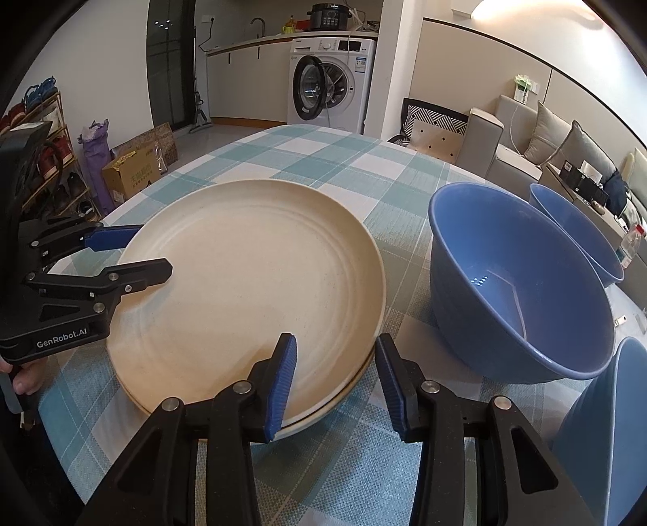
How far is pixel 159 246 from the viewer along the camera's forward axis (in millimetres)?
167

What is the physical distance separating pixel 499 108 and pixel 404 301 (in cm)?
191.0

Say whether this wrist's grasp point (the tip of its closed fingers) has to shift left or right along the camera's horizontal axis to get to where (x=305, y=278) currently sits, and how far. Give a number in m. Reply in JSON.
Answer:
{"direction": "left", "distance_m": 0.022}

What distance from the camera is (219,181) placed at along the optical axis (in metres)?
0.302

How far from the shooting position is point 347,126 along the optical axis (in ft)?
4.787

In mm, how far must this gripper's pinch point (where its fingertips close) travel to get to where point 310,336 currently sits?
26

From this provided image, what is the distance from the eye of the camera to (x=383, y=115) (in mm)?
1341

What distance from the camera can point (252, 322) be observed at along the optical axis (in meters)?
0.156

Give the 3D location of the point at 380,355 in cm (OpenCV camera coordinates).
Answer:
(2.0, 3.4, 10.6)

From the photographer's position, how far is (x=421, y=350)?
16.6 cm

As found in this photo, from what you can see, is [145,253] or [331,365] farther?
[145,253]

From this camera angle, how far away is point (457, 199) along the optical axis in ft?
0.534

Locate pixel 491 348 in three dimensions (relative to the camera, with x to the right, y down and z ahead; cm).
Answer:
(7.5, 3.3, 9.9)

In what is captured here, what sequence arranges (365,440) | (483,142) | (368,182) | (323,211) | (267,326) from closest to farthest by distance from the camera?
(365,440) < (267,326) < (323,211) < (368,182) < (483,142)

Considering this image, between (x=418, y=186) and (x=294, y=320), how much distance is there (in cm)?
28.4

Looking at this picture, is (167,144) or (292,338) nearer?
(292,338)

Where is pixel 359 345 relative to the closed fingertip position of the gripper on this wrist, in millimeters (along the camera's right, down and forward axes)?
(12, 0, 3)

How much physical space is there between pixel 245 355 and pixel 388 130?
1.826 m

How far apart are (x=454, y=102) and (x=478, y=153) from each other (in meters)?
0.843

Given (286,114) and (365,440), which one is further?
(286,114)

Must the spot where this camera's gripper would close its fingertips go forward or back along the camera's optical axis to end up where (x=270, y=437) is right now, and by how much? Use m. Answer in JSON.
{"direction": "back", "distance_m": 0.066}

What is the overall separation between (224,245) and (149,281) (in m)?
0.068

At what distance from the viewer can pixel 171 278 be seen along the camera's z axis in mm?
162

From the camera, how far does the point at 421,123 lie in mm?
1642

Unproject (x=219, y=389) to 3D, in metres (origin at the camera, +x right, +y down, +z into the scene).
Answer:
(-0.067, 0.064, 0.123)

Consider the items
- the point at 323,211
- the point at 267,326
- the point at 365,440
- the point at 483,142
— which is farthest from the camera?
the point at 483,142

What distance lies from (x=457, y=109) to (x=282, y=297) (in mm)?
2083
